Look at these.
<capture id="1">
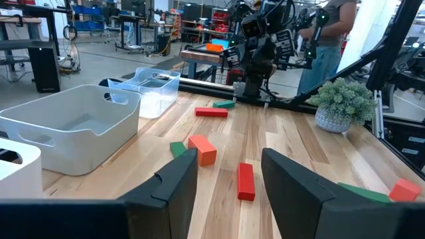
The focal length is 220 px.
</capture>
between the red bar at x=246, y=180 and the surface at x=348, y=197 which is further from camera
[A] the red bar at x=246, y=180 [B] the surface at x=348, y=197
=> [A] the red bar at x=246, y=180
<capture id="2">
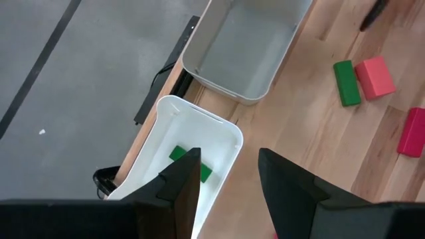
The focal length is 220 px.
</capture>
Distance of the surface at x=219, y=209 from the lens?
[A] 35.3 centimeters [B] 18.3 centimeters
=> [A] 35.3 centimeters
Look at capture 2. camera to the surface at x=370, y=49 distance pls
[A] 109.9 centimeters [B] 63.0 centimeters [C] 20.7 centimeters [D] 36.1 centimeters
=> [D] 36.1 centimeters
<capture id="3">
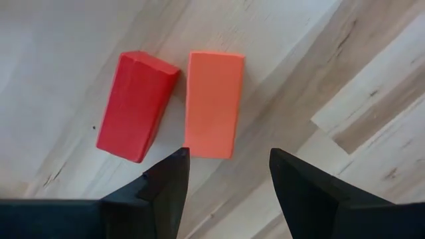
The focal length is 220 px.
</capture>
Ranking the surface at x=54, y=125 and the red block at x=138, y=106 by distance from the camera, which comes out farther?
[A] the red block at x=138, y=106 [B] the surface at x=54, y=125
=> [B] the surface at x=54, y=125
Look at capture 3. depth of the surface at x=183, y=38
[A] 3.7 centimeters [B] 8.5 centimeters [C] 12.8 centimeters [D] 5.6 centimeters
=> [C] 12.8 centimeters
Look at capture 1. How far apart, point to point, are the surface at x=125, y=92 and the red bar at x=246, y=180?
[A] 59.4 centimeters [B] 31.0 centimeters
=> [B] 31.0 centimeters
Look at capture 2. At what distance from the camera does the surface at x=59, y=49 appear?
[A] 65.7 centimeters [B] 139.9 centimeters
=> [B] 139.9 centimeters
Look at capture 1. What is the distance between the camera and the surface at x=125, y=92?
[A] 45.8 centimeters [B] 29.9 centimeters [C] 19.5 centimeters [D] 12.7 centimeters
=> [A] 45.8 centimeters
